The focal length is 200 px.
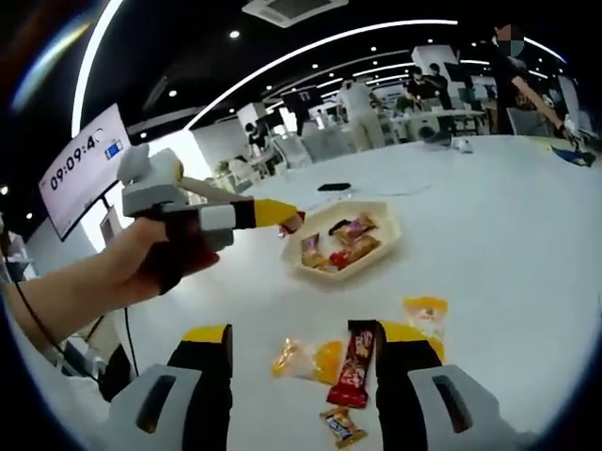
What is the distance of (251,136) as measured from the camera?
3832mm

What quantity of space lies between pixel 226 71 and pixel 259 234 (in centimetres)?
437.0

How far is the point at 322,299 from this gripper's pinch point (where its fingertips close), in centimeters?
13.5

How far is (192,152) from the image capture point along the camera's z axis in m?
4.409

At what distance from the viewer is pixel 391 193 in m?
0.442

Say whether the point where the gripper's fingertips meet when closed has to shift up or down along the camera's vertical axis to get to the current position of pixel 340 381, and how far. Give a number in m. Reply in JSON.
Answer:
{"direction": "down", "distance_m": 0.083}

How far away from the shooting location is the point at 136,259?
12.9 cm

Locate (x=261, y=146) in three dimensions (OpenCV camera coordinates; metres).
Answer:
(-0.923, -1.839, 3.878)

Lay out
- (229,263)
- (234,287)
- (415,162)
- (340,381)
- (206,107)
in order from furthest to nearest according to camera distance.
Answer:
(206,107) → (415,162) → (229,263) → (234,287) → (340,381)

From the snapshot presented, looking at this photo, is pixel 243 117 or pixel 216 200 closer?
pixel 216 200

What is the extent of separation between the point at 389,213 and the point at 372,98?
2295 mm

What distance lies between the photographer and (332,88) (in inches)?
182.60

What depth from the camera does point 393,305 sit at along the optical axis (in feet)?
0.670

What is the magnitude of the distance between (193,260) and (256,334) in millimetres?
132

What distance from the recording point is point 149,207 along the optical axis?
13.9 cm

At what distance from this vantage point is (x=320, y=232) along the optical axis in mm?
395

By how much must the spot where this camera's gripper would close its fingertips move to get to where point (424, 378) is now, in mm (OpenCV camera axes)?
(29, -6, -83)

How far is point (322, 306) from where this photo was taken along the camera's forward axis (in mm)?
247

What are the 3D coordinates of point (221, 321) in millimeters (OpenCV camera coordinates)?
(-136, 146, 283)

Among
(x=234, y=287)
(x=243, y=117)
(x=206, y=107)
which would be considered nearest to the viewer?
(x=234, y=287)

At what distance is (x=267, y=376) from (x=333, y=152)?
1936mm

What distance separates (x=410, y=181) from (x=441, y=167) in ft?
0.462

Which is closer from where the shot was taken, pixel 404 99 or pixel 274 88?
pixel 404 99

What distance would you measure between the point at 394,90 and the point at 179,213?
20.701ft

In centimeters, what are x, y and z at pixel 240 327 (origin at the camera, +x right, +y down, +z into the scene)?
(-9.5, 14.1, 26.1)

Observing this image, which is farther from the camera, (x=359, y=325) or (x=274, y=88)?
(x=274, y=88)

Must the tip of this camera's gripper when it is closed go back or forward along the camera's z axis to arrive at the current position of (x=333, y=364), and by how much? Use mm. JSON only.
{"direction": "forward", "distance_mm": 39}
